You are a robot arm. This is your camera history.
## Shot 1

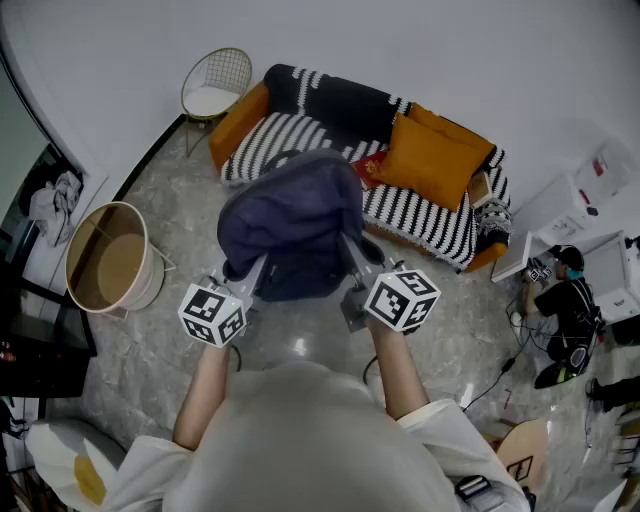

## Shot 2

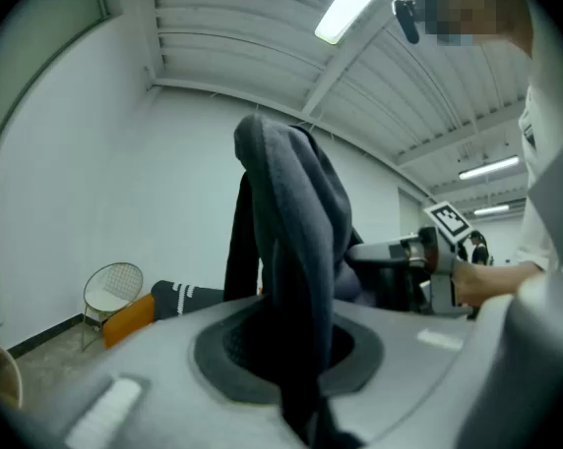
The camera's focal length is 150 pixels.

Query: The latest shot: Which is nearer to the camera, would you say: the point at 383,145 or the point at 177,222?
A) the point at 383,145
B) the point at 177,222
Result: B
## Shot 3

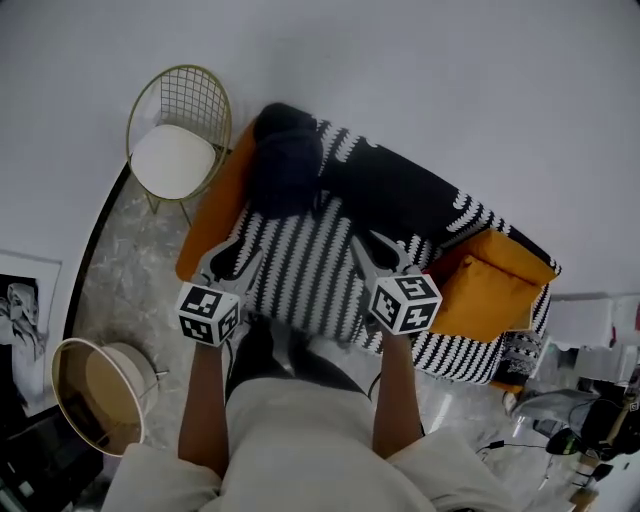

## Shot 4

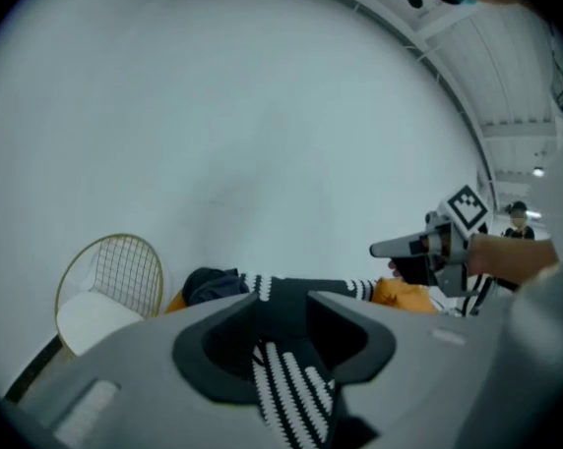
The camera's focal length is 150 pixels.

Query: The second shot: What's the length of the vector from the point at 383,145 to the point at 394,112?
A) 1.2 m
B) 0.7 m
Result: B
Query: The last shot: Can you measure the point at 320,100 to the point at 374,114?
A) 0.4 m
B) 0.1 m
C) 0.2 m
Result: A
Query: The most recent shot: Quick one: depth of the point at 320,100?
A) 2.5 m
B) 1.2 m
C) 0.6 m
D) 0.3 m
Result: C
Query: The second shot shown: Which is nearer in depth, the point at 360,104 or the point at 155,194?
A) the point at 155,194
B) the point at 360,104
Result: A
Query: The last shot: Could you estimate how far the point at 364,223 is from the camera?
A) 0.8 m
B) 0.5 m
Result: A
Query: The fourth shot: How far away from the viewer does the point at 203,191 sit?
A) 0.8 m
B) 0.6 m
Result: B
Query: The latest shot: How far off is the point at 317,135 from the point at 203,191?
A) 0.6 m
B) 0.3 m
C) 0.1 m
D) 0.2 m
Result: A
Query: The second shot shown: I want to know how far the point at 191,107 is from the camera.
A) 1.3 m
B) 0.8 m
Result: A
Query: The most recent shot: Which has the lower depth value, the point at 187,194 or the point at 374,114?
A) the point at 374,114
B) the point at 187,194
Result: B
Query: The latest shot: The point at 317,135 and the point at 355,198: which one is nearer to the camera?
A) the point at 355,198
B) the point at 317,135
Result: B
